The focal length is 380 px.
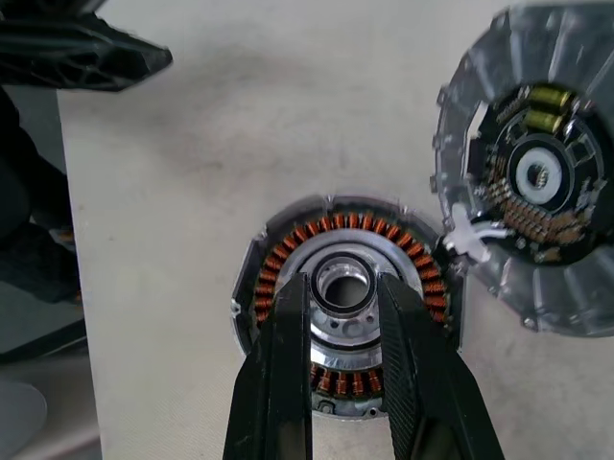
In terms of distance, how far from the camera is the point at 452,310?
0.469ft

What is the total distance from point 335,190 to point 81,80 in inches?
4.94

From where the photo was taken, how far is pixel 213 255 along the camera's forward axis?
188 mm

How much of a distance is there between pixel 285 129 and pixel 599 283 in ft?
0.578

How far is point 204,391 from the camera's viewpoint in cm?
15.3

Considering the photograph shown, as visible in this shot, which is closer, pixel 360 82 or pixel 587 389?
pixel 587 389

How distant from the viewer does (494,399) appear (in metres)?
0.142

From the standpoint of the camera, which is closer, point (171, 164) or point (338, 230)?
point (338, 230)

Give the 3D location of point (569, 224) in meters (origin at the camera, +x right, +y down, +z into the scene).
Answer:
(0.070, -0.001, 0.099)

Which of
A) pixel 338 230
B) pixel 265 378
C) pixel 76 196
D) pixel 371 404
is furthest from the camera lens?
pixel 76 196

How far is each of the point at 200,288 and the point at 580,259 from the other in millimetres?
146

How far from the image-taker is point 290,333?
75mm

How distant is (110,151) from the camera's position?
23.6cm

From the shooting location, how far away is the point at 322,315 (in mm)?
133

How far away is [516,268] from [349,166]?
111 mm

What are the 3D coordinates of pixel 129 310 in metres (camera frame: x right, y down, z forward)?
(-0.081, 0.038, 0.177)

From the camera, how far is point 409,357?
0.071 meters
